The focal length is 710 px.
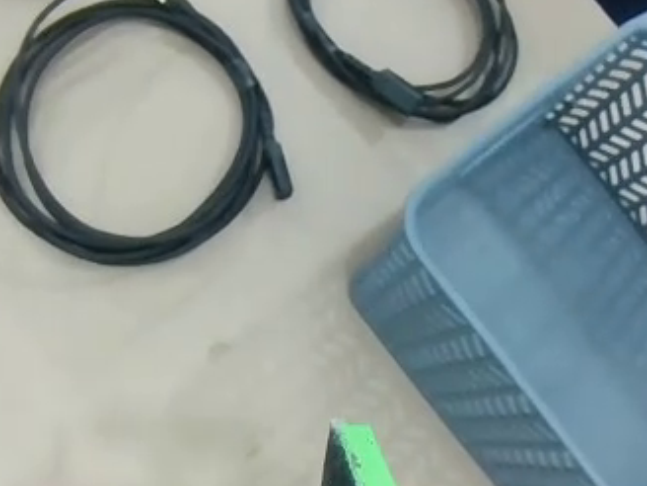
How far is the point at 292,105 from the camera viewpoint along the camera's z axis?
44.0 centimetres

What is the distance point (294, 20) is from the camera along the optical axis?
456mm

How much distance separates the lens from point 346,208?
43.1 centimetres

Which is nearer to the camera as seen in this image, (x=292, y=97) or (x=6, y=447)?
(x=6, y=447)

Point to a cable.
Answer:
[135,147]

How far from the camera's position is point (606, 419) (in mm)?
435

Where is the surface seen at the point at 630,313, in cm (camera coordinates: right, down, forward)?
(21.0, 4.8, 46.1)

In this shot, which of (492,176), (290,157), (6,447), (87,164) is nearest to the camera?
(6,447)

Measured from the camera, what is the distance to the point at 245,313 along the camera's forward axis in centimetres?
39.9

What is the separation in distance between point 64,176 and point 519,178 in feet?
0.95

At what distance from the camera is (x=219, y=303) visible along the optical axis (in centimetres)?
39.7

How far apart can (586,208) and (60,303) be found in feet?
1.13

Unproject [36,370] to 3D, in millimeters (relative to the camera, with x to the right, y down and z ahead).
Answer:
(-155, 68, 362)

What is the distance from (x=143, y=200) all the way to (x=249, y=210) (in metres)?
0.06

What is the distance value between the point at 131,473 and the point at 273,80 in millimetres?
248

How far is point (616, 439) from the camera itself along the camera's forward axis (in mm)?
433

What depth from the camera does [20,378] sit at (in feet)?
1.18

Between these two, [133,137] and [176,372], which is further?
[133,137]
